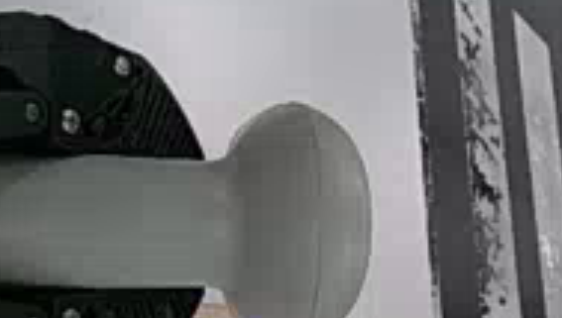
* **distance camera to the spot at pixel (325,90):** 0.58 metres
* **farther from camera (the spot at pixel (364,313) vs the spot at pixel (524,13)):** The spot at pixel (524,13)
* **the spot at pixel (465,236) z distance from camera:** 2.42 metres
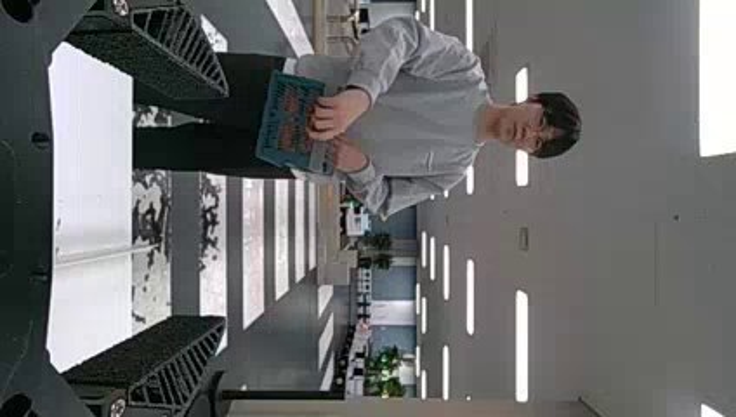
* **distance camera to the spot at pixel (341,357):** 10.09 metres
* **farther from camera (the spot at pixel (488,353) vs the spot at pixel (681,230)):** The spot at pixel (488,353)
* **the spot at pixel (236,341) z distance from camera:** 3.00 metres
